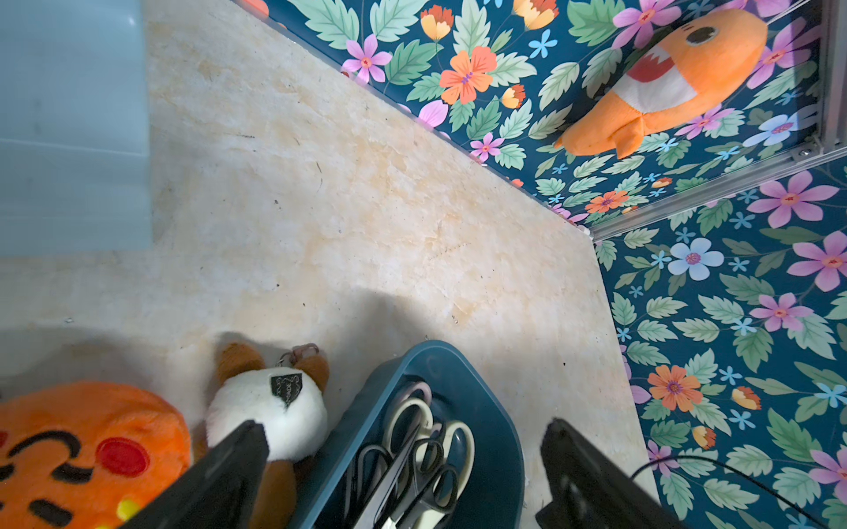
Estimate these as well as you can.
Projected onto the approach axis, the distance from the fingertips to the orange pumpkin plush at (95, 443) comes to 1.5 cm.
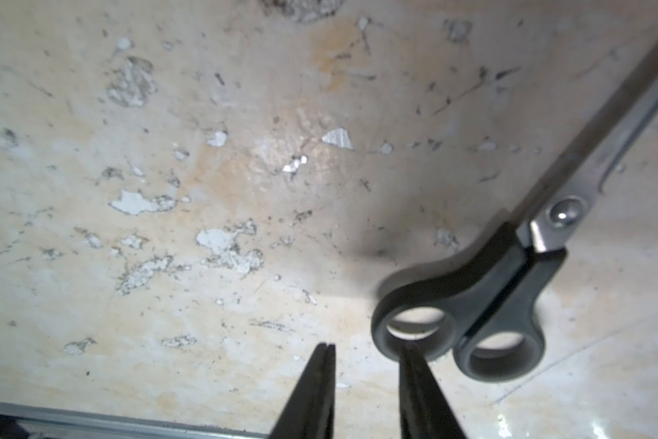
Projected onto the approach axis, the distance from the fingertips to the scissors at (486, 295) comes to 0.6 cm.
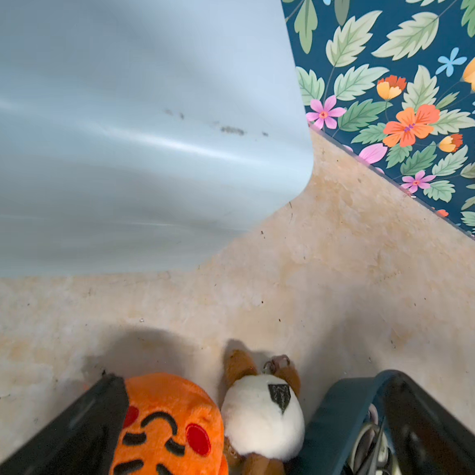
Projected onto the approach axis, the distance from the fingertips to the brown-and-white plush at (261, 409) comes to 6.3 cm.
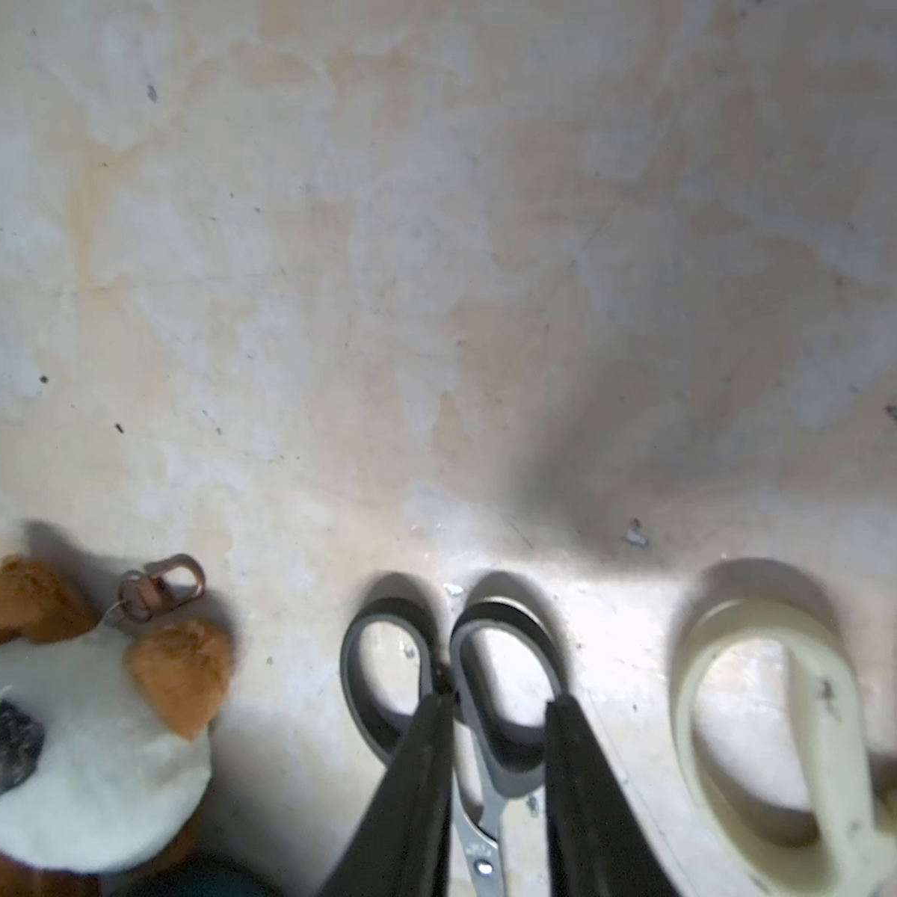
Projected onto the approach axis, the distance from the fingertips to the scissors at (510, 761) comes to 1.9 cm.
